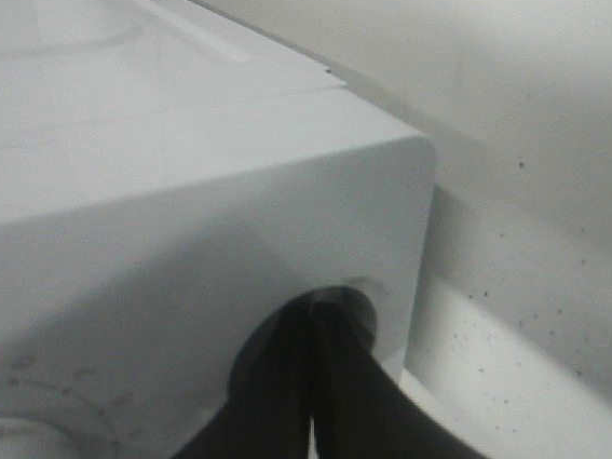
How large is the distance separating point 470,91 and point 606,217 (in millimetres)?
38

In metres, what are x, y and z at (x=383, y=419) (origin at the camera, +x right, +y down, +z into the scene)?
(0.011, 0.026, 0.076)

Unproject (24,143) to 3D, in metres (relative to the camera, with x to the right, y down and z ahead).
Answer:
(-0.045, -0.014, 0.085)

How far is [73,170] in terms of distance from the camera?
3.14 inches

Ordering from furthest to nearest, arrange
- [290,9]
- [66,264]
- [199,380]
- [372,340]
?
[290,9], [372,340], [199,380], [66,264]

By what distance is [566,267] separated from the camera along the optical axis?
0.105 meters

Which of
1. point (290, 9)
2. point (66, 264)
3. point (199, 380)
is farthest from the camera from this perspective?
point (290, 9)

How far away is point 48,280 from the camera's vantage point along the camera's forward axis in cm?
7.4

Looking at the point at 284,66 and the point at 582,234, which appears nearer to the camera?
the point at 582,234

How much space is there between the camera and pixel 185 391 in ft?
0.312

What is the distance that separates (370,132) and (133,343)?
55 mm

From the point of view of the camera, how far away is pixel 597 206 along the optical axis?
9.6 centimetres

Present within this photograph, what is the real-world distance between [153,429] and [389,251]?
5.3 cm

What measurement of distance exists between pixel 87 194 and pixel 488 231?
0.276 ft

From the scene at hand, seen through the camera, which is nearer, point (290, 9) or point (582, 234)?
point (582, 234)

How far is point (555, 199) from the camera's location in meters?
0.103

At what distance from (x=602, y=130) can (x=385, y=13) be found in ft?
0.207

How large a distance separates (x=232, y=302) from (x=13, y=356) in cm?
3.2

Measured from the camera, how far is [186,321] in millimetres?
88

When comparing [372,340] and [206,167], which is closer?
[206,167]

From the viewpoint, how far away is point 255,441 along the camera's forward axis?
71mm

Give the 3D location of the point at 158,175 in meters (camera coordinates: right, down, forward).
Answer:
(-0.022, -0.008, 0.081)

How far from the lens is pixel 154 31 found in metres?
0.148
